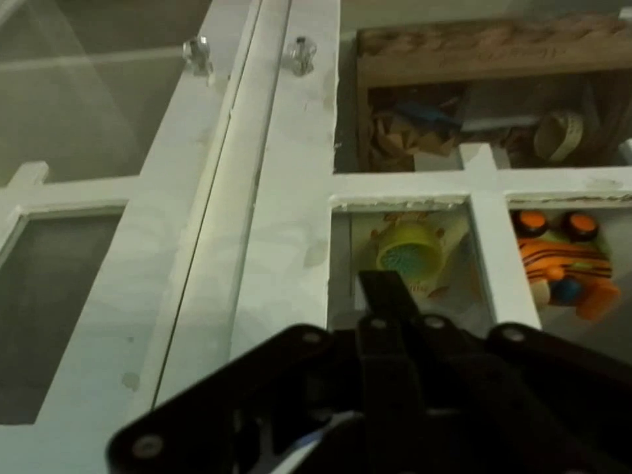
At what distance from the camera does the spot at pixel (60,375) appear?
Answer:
Approximately 286 mm.
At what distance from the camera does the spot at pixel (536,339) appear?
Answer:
Approximately 120 mm.
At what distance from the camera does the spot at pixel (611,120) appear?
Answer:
Approximately 541 mm.
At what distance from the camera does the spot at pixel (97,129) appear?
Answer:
Approximately 532 mm.
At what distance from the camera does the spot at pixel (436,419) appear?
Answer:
Approximately 94 mm.
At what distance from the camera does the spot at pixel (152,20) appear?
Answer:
Approximately 714 mm.
